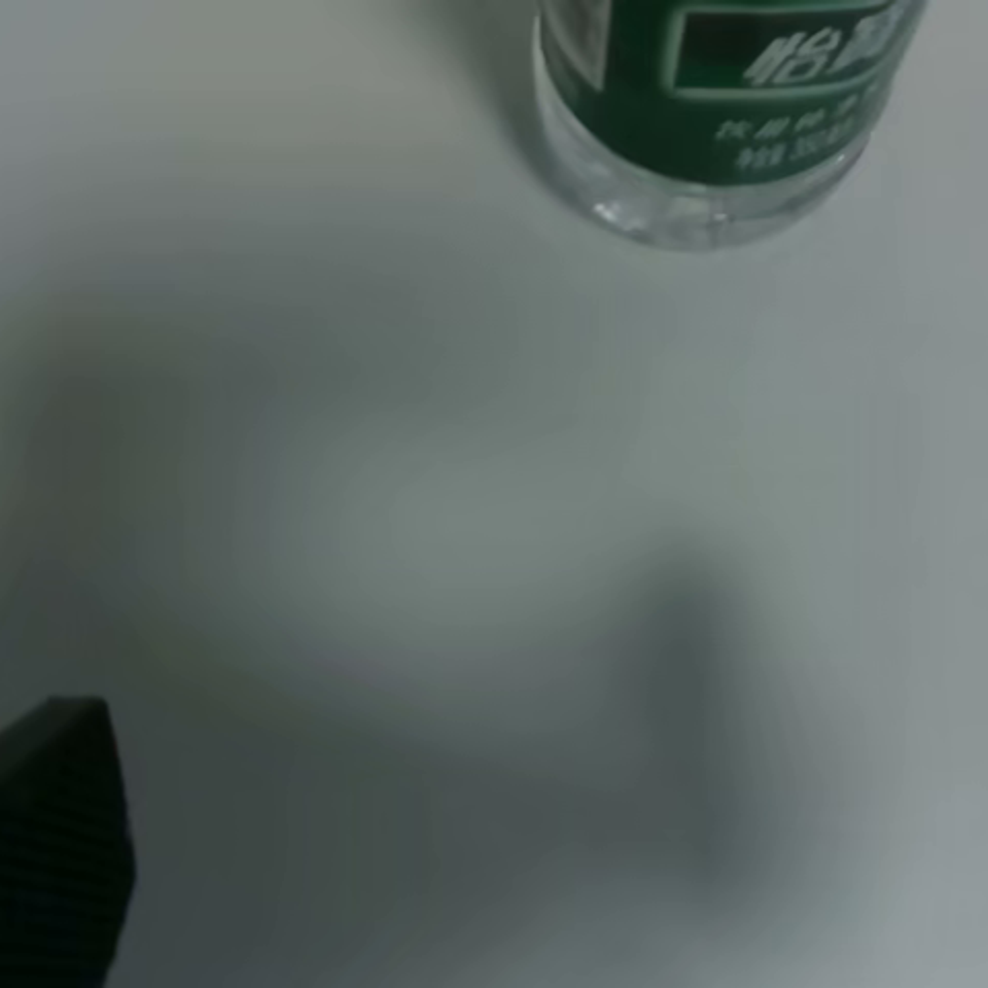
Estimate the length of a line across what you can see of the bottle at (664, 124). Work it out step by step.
True size ~ 5.3 cm
Endpoints: (544, 124), (873, 124)
Size in the image = 873 - 544 = 329 px
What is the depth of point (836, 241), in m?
0.217
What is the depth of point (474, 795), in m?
0.178
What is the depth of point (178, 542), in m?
0.190
